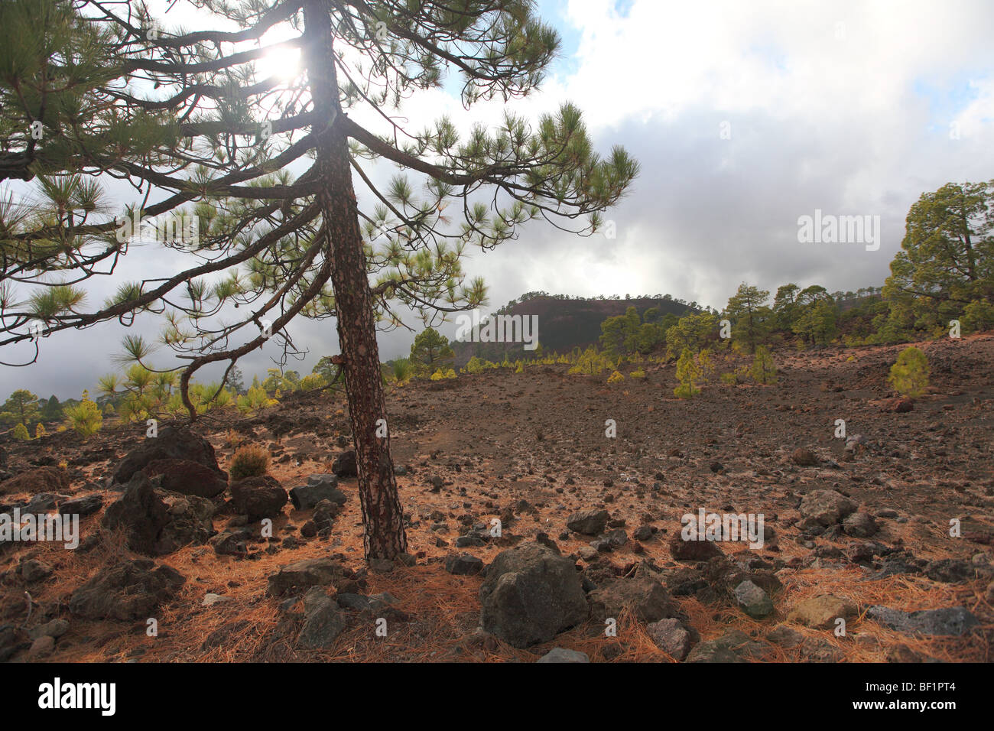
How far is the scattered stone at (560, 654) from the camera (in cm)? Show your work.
Edges: (537, 661), (590, 660)
Real span ≈ 27.1 cm
Span in the image = sqrt((590 - 537)^2 + (661 - 660)^2) = 53 px
Focal length ≈ 420 px
Depth = focal length * real span / span in the image = 420 * 27.1 / 53 = 214.8 cm
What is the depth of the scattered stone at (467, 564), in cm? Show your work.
Edges: (444, 564), (484, 564)
Real span ≈ 33.8 cm
Span in the image = 484 - 444 = 40 px
Depth = focal length * real span / span in the image = 420 * 33.8 / 40 = 354.9 cm
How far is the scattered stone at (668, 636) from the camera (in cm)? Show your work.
Edges: (654, 622), (683, 659)
Real span ≈ 26.0 cm
Span in the image = sqrt((683 - 654)^2 + (659 - 622)^2) = 47 px
Depth = focal length * real span / span in the image = 420 * 26.0 / 47 = 232.3 cm
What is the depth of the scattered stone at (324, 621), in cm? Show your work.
Edges: (319, 586), (319, 648)
Real span ≈ 37.8 cm
Span in the image = 648 - 586 = 62 px
Depth = focal length * real span / span in the image = 420 * 37.8 / 62 = 256.1 cm
